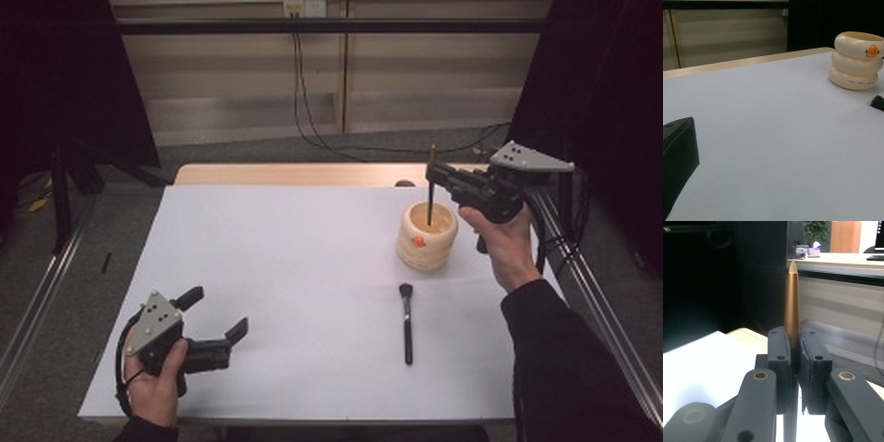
[INFO] estimated depth of the white tabletop at (764, 120) (millimetres): 309
[INFO] direct distance the white tabletop at (764, 120)–the cream holder at (858, 61) (millimetres): 217
[INFO] straight-line distance pixel (698, 41) to pixel (862, 157) (millimetres): 1489
[INFO] pixel (866, 8) z-depth (millimetres): 1121
[INFO] the cream holder at (858, 61)/pixel (681, 133) farther from lens: cream holder at (858, 61)
[INFO] pixel (698, 41) minus pixel (859, 163) depth (millimetres): 1233
[INFO] line length pixel (832, 98) to pixel (681, 133) (millimetres): 337
